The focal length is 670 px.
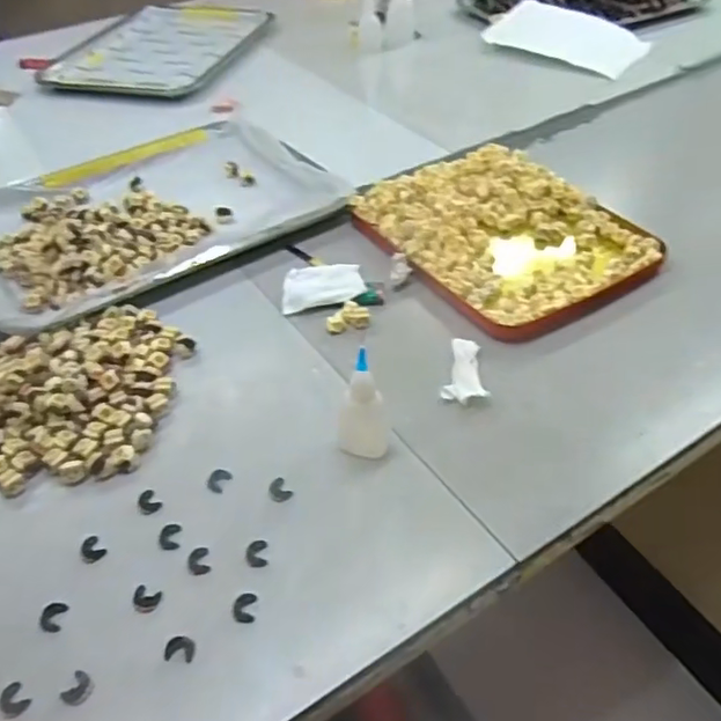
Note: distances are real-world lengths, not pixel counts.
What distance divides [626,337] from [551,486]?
0.158 m

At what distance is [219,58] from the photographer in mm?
1014

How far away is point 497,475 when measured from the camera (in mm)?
445

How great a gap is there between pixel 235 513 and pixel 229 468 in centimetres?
3.6

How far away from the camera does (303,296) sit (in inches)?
22.54

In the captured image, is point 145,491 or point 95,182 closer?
point 145,491

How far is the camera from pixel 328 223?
26.07 inches

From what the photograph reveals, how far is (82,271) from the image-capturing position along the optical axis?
595 mm

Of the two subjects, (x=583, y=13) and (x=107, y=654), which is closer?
(x=107, y=654)

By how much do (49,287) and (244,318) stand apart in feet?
0.587

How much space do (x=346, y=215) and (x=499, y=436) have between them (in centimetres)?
30.3

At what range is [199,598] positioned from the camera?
38.4 centimetres

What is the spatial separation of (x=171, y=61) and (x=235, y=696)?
0.950 metres

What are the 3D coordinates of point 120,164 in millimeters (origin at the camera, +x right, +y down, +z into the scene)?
(-276, -225, 765)

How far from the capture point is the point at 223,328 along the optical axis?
561 mm

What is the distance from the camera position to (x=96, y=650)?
36.3 cm

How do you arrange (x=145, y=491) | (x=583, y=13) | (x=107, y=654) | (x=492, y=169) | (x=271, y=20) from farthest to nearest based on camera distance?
1. (x=271, y=20)
2. (x=583, y=13)
3. (x=492, y=169)
4. (x=145, y=491)
5. (x=107, y=654)

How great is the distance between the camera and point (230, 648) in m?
0.364

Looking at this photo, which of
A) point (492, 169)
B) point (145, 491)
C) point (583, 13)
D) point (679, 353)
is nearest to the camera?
point (145, 491)

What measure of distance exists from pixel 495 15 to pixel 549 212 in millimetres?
562

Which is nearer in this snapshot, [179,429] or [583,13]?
[179,429]

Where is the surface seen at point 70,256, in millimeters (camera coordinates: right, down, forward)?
(-264, -94, 602)

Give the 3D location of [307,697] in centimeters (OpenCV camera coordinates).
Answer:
(-2.8, 17.6, 34.6)
